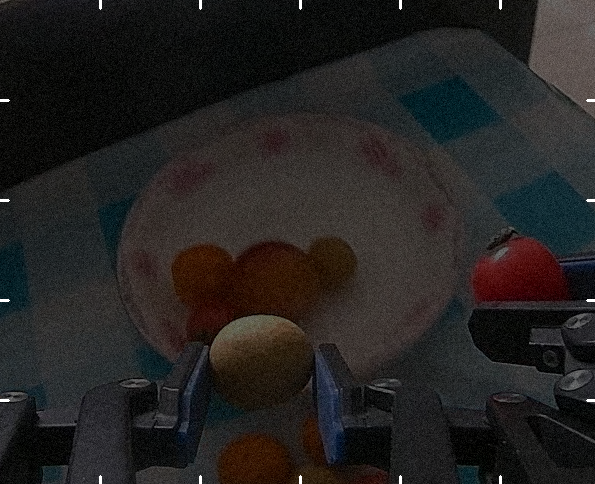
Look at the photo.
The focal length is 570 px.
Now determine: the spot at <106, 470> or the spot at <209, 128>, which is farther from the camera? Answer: the spot at <209, 128>
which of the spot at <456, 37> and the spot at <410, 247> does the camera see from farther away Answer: the spot at <456, 37>
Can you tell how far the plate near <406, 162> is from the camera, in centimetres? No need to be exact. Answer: 32 centimeters
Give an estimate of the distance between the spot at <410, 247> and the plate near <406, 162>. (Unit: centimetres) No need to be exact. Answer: 5 centimeters
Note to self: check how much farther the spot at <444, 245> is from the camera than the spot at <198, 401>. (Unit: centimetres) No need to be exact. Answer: 17 centimeters
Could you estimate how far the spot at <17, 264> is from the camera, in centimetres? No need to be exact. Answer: 34 centimeters
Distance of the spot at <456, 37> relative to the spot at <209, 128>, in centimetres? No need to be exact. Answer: 22 centimeters
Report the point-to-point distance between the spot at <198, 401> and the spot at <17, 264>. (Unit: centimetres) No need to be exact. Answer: 27 centimeters
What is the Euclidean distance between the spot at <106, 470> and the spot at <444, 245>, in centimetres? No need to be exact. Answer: 24 centimeters
